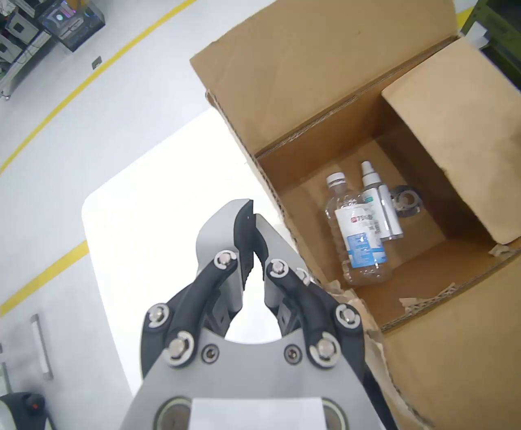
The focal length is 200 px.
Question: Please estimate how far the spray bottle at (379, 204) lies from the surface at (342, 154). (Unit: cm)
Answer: Somewhere around 12.0 centimetres.

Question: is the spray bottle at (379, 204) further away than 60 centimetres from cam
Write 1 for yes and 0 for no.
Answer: 0

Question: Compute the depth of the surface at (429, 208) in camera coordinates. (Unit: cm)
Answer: Its depth is about 31.4 centimetres.

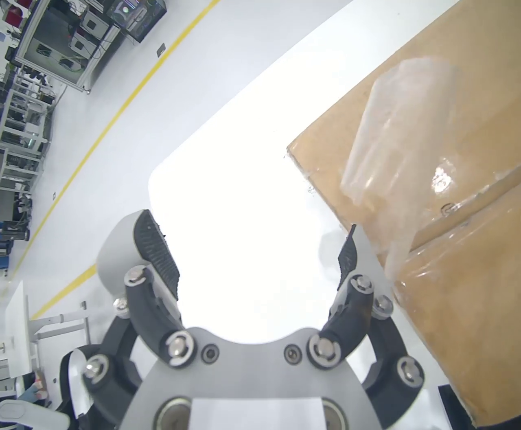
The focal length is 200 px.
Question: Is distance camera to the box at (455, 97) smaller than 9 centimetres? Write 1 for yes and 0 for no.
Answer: 0

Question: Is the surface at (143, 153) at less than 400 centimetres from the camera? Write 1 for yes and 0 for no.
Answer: 1

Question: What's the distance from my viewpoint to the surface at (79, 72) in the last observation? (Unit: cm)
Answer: 247.5 centimetres from the camera.

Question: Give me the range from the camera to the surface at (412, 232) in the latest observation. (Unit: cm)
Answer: That's 12.1 centimetres.

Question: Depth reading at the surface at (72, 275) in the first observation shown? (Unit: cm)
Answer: I'd say 128.9 centimetres.

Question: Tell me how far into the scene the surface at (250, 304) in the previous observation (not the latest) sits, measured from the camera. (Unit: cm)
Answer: That's 37.3 centimetres.

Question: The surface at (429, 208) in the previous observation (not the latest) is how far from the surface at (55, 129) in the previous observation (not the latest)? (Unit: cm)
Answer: Looks like 259.0 centimetres.

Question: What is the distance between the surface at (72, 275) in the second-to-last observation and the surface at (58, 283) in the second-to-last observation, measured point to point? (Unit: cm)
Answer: Estimated: 16.6 centimetres.

